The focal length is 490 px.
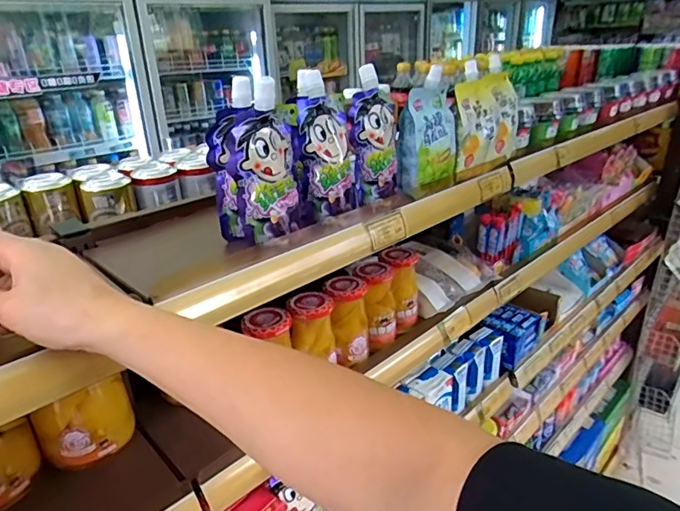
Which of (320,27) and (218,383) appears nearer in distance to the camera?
(218,383)

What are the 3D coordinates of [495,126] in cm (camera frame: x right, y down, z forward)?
(22.0, -18.3, 69.3)

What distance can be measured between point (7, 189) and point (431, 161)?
1.834 feet

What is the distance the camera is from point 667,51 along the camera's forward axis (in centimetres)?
131.8

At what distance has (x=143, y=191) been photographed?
700mm

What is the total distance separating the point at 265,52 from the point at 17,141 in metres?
1.09

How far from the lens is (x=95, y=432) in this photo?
53.5cm

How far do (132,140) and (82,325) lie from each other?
6.251ft

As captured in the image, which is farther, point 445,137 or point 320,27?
point 320,27

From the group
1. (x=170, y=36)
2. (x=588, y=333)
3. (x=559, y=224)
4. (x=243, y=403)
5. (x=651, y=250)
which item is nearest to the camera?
(x=243, y=403)

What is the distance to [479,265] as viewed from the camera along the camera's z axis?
0.88m

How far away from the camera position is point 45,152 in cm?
182.9

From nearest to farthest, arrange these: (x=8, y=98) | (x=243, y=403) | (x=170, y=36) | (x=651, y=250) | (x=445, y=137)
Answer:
(x=243, y=403)
(x=445, y=137)
(x=651, y=250)
(x=8, y=98)
(x=170, y=36)

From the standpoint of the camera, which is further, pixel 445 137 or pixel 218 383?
pixel 445 137

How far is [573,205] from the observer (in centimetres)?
106.3

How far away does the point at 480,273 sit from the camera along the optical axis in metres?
0.87

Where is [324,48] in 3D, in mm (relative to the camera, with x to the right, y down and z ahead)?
(-80, -1082, 2546)

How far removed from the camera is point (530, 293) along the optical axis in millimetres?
1038

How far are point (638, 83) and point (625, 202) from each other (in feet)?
0.96

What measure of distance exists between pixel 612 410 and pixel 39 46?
240.1 cm

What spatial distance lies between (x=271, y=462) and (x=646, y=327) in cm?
163.8

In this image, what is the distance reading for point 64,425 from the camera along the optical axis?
52.9 centimetres

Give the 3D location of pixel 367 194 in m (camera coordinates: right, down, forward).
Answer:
(0.033, -0.074, 0.596)
